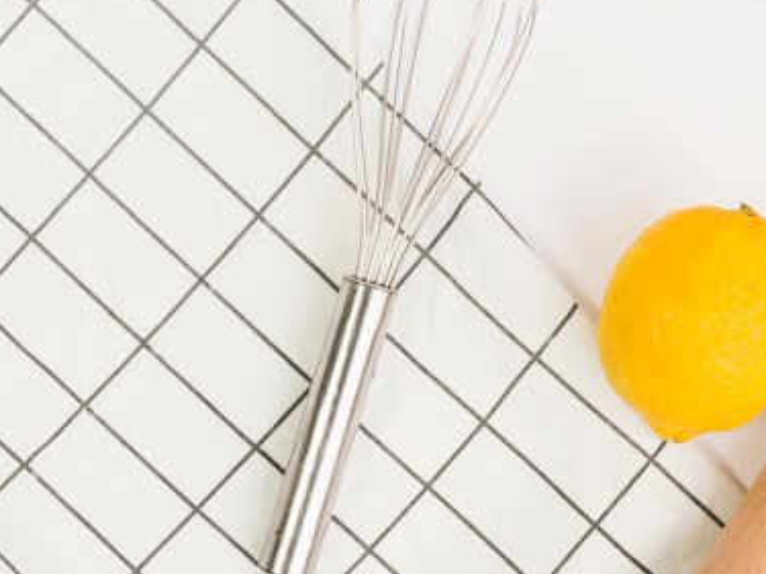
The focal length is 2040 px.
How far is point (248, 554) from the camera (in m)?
0.66
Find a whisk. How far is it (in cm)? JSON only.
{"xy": [405, 150], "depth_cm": 66.0}
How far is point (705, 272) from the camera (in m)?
0.60
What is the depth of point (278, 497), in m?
0.65
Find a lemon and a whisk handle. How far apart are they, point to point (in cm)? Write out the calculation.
Lemon: pixel (703, 319), depth ≈ 59.8 cm
Whisk handle: pixel (327, 429), depth ≈ 64.1 cm
Gap in the image plane ≈ 11.8 cm
Depth gap = 64.1 - 59.8 = 4.3 cm
Distance = sqrt(gap in the image plane^2 + depth gap^2) = sqrt(11.8^2 + 4.3^2) = 12.6 cm
